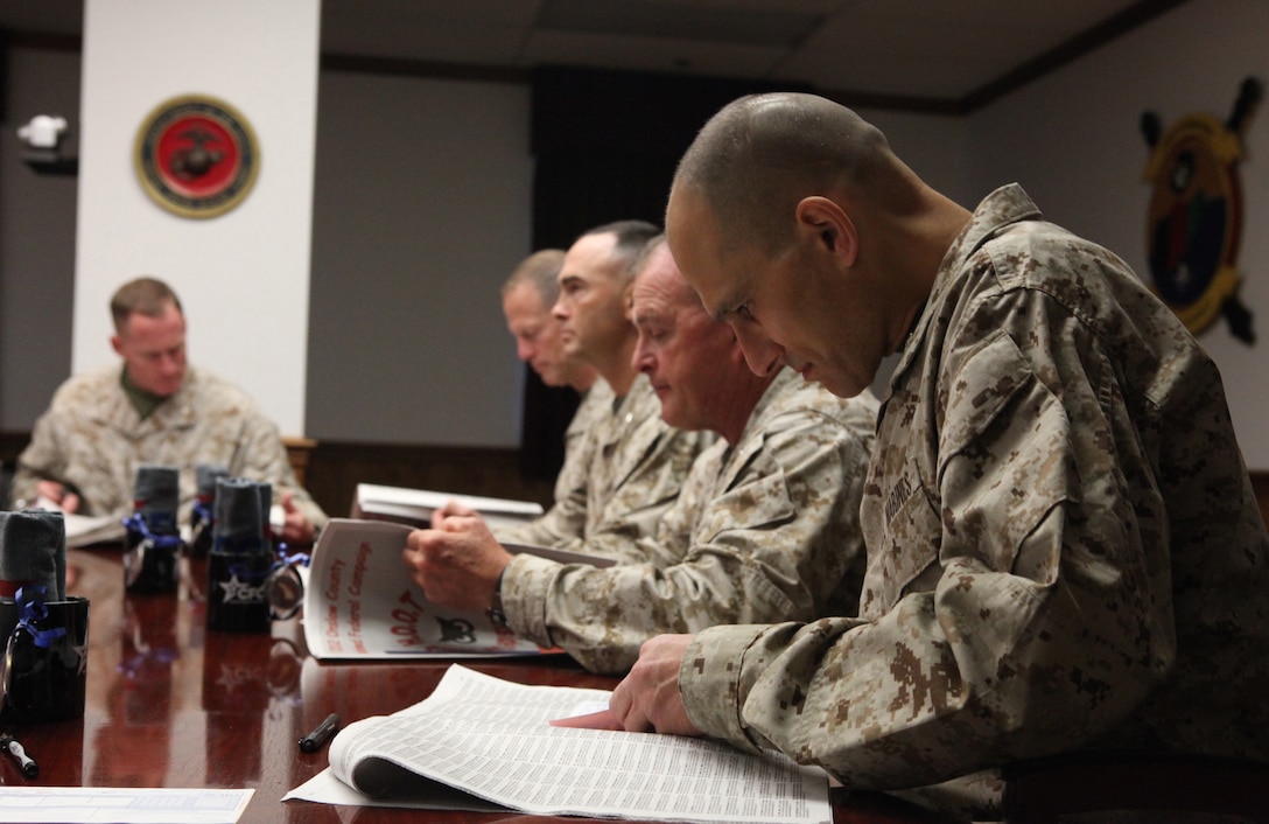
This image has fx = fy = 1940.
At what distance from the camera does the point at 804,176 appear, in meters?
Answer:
1.6
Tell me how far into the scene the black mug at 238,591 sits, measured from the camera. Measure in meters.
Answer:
2.1
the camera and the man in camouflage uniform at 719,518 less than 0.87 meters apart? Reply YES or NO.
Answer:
NO
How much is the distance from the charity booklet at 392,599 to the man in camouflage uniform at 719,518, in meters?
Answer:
0.4
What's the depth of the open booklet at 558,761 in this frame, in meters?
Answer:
1.5
